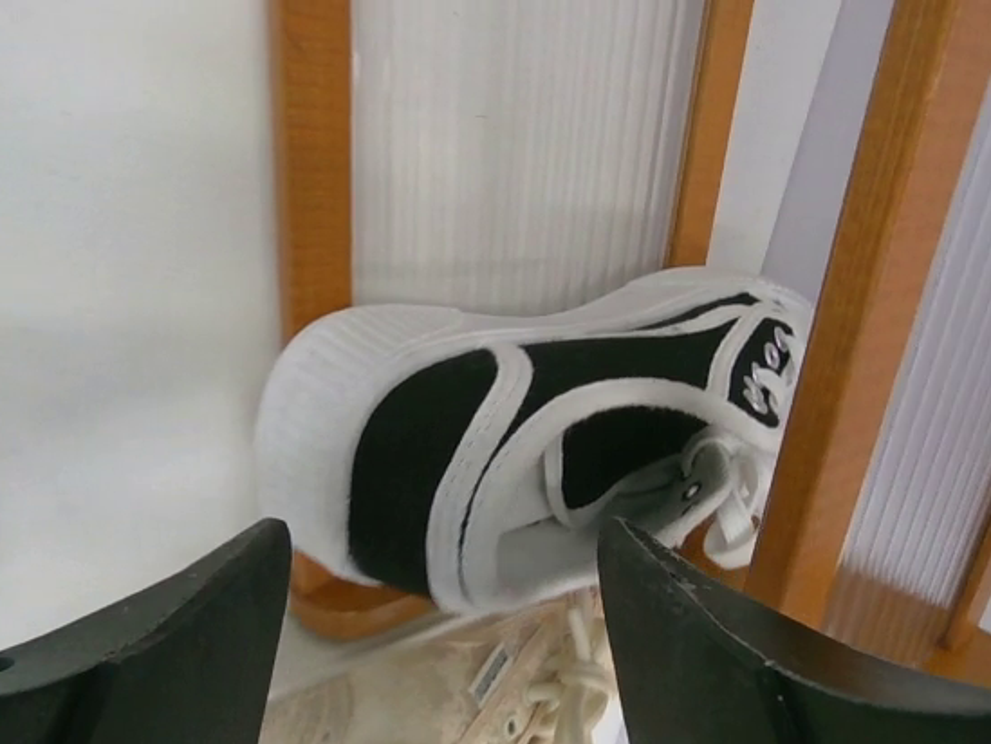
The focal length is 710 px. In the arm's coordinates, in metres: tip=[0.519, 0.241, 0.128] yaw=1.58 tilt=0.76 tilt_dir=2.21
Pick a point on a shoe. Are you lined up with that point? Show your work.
Shoe: pixel (446, 452)
Spot straight below the gripper: (407, 508)
Gap right in the picture ≈ 0.009 m
Gap up in the picture ≈ 0.012 m
Picture right, in the arm's axes = (cos(yaw), sin(yaw)) = (cos(1.58), sin(1.58)) = (-0.009, 1.000)
Picture up, in the arm's axes = (-sin(yaw), cos(yaw)) = (-1.000, -0.009)
Move = gap right · picture right + gap up · picture up = 0.009 · (-0.009, 1.000) + 0.012 · (-1.000, -0.009) = (-0.012, 0.009) m
New position = tip + move = (0.519, 0.241) + (-0.012, 0.009) = (0.507, 0.250) m
Length of the move = √((-0.012)² + 0.009²) = 0.015 m
Lined up (within 0.02 m)? 0.015 < 0.02, so yes
